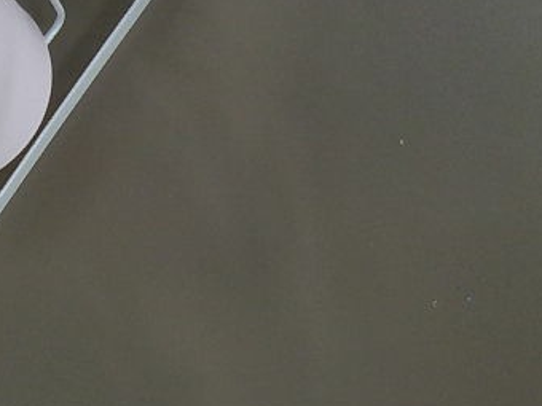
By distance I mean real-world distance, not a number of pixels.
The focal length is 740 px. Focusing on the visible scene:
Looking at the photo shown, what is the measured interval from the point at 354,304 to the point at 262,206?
0.196 ft

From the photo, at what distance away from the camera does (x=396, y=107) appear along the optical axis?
1.137 feet

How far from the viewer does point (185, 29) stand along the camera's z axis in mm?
341

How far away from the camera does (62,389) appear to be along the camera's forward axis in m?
0.312

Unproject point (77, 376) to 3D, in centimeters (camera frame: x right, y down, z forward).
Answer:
(-8.4, 7.6, 31.4)

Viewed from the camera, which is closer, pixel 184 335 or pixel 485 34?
pixel 184 335

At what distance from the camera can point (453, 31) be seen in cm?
35.5

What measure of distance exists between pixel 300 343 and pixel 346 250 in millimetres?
46

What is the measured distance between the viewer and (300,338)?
0.327 meters

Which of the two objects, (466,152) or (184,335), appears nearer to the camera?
(184,335)

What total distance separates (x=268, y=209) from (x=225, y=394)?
0.274ft

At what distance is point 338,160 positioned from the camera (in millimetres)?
340

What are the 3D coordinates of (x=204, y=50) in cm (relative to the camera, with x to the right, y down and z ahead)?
(-3.0, -7.0, 34.0)

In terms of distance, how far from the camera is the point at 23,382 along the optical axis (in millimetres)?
310

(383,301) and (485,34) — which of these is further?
(485,34)

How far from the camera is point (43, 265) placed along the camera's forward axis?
319 millimetres

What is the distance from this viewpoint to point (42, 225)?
32.1 cm

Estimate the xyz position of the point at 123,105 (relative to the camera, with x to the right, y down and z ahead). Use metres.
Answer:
(-0.067, -0.044, 0.333)

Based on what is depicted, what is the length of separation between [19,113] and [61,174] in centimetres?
10.0

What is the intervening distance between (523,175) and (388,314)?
89 millimetres

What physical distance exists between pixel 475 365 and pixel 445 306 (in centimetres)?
2.9
